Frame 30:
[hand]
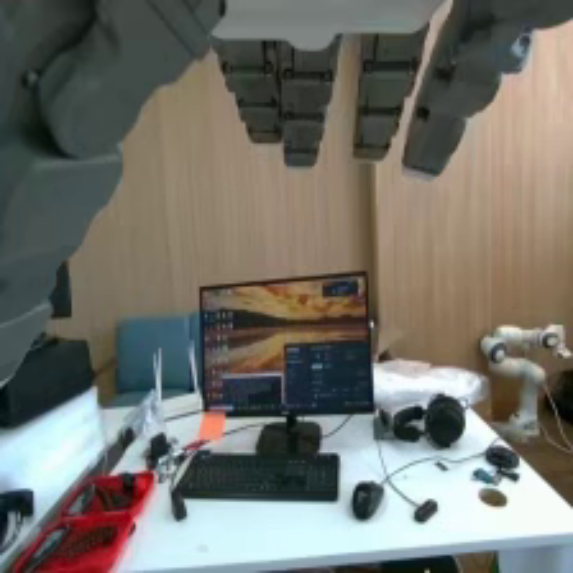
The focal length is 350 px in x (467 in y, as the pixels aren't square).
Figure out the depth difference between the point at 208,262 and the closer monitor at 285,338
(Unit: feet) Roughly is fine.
5ft
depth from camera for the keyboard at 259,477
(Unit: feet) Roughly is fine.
3ft
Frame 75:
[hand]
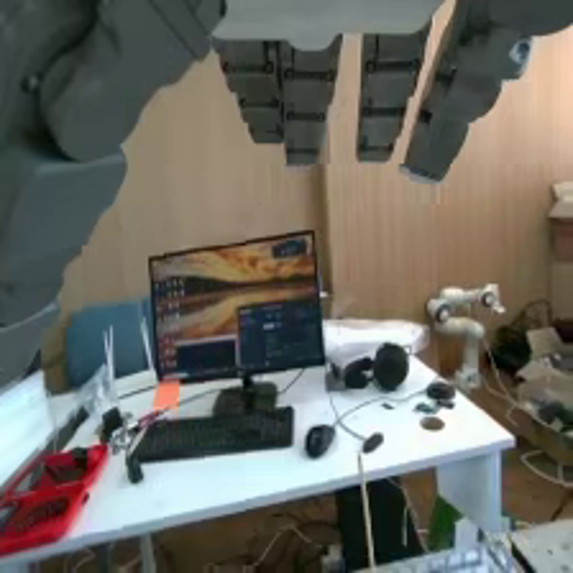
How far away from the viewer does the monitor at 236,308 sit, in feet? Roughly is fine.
4ft
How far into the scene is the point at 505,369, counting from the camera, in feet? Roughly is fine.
9ft
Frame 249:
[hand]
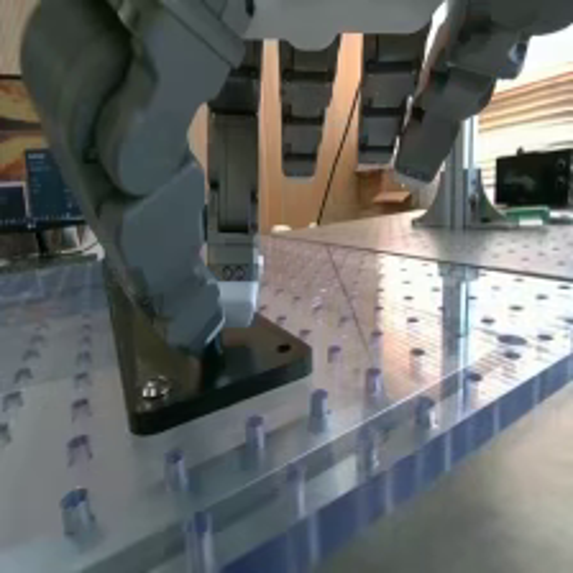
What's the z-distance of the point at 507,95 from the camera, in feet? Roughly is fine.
8ft
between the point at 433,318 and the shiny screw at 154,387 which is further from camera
the point at 433,318
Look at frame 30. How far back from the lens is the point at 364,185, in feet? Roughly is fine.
9ft
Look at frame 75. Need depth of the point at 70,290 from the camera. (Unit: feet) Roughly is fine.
8ft
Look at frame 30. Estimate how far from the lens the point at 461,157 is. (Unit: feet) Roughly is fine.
8ft
